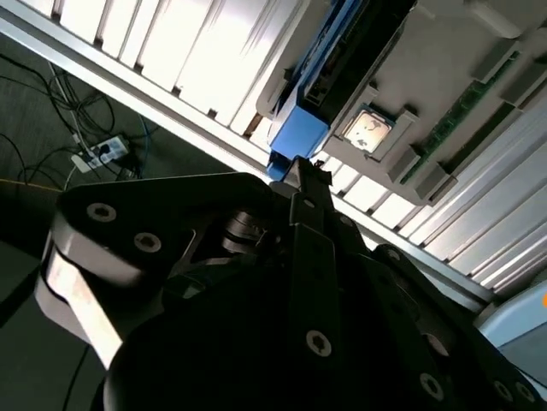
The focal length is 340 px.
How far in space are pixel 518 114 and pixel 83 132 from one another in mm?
1323

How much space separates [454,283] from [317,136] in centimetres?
35.9

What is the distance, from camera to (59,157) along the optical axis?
1.296 metres

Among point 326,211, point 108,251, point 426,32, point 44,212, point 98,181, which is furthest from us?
point 44,212

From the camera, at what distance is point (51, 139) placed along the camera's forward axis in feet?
4.148

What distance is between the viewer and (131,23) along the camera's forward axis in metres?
0.296

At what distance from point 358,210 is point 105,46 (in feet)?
0.985

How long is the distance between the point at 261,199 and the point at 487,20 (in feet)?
0.456

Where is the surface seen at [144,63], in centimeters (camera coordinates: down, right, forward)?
(-13.1, -12.0, 31.4)

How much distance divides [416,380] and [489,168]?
1.117 feet

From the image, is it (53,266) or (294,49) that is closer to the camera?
(53,266)

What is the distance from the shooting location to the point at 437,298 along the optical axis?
10.6 cm

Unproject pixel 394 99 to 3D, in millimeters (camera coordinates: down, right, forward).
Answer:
(-94, 111, 305)

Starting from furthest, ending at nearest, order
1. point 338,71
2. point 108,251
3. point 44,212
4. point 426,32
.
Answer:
point 44,212 → point 426,32 → point 338,71 → point 108,251

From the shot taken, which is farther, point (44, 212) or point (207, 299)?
point (44, 212)

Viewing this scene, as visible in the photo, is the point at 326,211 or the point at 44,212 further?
the point at 44,212

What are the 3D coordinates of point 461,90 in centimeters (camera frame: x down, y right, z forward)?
(-10.1, 16.8, 29.7)

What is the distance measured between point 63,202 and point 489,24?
0.189 m

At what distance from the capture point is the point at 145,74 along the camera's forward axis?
0.319 m

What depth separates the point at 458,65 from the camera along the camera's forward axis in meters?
0.287

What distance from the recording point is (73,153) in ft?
4.197

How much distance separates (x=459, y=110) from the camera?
293 mm

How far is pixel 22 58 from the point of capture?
112.0 cm
